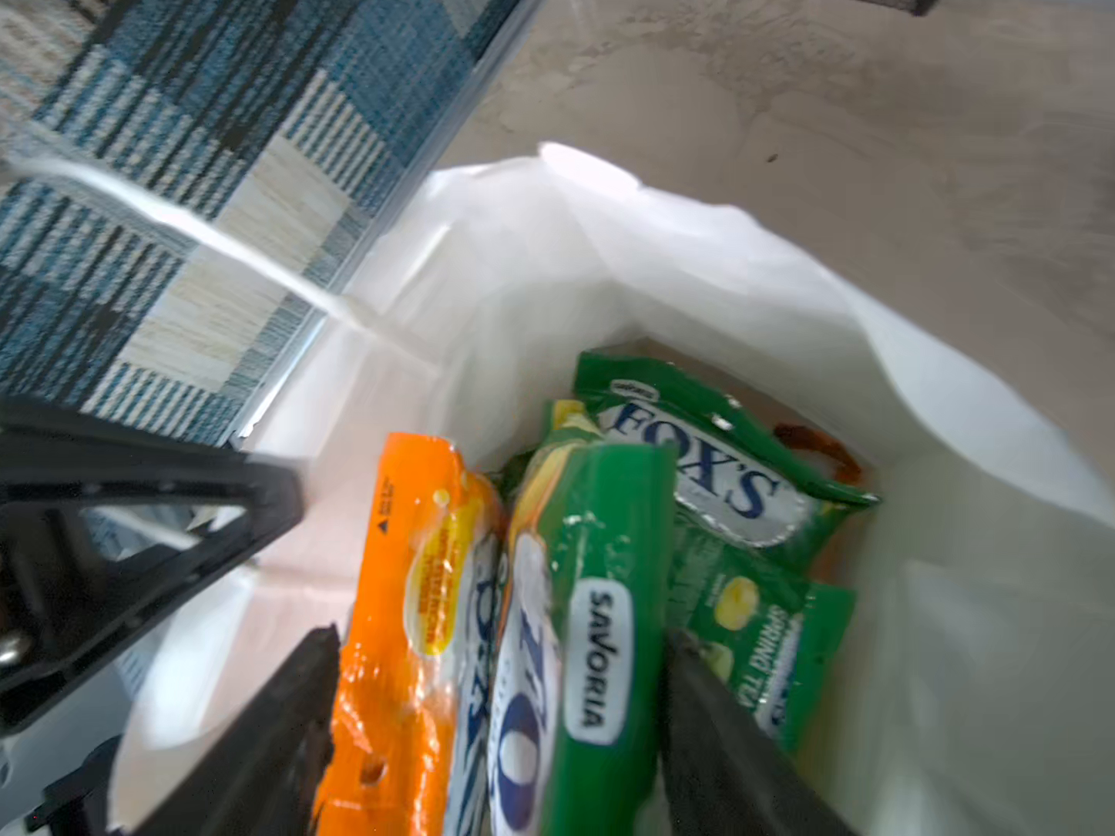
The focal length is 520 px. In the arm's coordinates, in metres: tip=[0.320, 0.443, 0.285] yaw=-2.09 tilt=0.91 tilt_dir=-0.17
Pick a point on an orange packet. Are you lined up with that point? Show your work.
Orange packet: at (411, 716)
Where the gripper would land if lowered straight down: (669, 611)
Error right in the picture ≈ -0.010 m
Error up in the picture ≈ -0.006 m
Picture right, in the arm's axes = (cos(yaw), sin(yaw)) = (cos(-2.09), sin(-2.09)) = (-0.496, -0.868)
Picture up, in the arm's axes = (-sin(yaw), cos(yaw)) = (0.868, -0.496)
Move = error right * picture right + error up * picture up = -0.010 * (-0.496, -0.868) + (-0.006) * (0.868, -0.496) = (0.000, 0.012) m
Target = tip + move = (0.320, 0.443) + (0.000, 0.012) = (0.320, 0.455) m
Distance to move = sqrt(0.000^2 + 0.012^2) = 0.012 m
Lined up (within 0.02 m)? 0.012 < 0.02, so yes
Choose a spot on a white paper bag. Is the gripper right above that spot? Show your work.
White paper bag: at (524, 292)
Where the gripper would land if lowered straight down: (669, 611)
Error right in the picture ≈ -0.014 m
Error up in the picture ≈ 0.106 m
Picture right, in the arm's axes = (cos(yaw), sin(yaw)) = (cos(-2.09), sin(-2.09)) = (-0.496, -0.868)
Picture up, in the arm's axes = (-sin(yaw), cos(yaw)) = (0.868, -0.496)
Move = error right * picture right + error up * picture up = -0.014 * (-0.496, -0.868) + 0.106 * (0.868, -0.496) = (0.099, -0.040) m
Target = tip + move = (0.320, 0.443) + (0.099, -0.040) = (0.419, 0.403) m
Distance to move = sqrt(0.099^2 + (-0.040)^2) = 0.107 m
Lined up (within 0.02 m)? 0.107 >= 0.02, so no
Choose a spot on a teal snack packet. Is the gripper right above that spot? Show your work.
Teal snack packet: at (750, 491)
Where the gripper would land if lowered straight down: (669, 611)
Error right in the picture ≈ 0.051 m
Error up in the picture ≈ 0.046 m
Picture right, in the arm's axes = (cos(yaw), sin(yaw)) = (cos(-2.09), sin(-2.09)) = (-0.496, -0.868)
Picture up, in the arm's axes = (-sin(yaw), cos(yaw)) = (0.868, -0.496)
Move = error right * picture right + error up * picture up = 0.051 * (-0.496, -0.868) + 0.046 * (0.868, -0.496) = (0.015, -0.067) m
Target = tip + move = (0.320, 0.443) + (0.015, -0.067) = (0.335, 0.376) m
Distance to move = sqrt(0.015^2 + (-0.067)^2) = 0.069 m
Lined up (within 0.02 m)? 0.069 >= 0.02, so no
